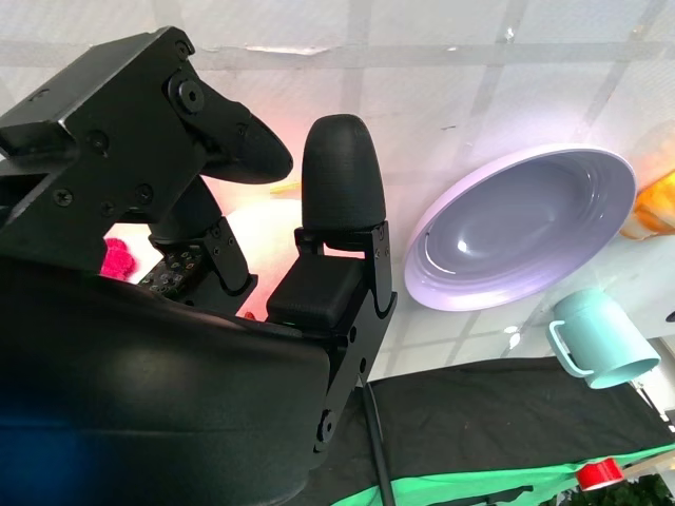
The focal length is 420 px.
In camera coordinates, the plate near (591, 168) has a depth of 309mm.
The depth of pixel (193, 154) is 89mm.
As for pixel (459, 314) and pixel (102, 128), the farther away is pixel (459, 314).
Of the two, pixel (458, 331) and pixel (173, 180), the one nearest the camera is pixel (173, 180).
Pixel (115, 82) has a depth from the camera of 72mm.
